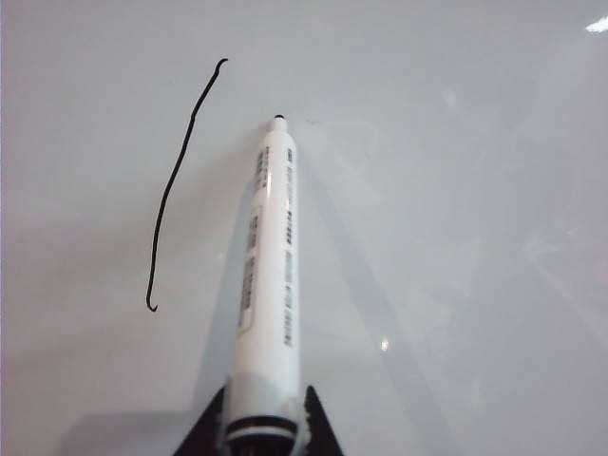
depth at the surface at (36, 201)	22 centimetres
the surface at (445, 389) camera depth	20 centimetres
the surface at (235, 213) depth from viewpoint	20 centimetres
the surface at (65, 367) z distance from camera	25 centimetres
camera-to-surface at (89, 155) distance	21 centimetres
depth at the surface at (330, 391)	21 centimetres
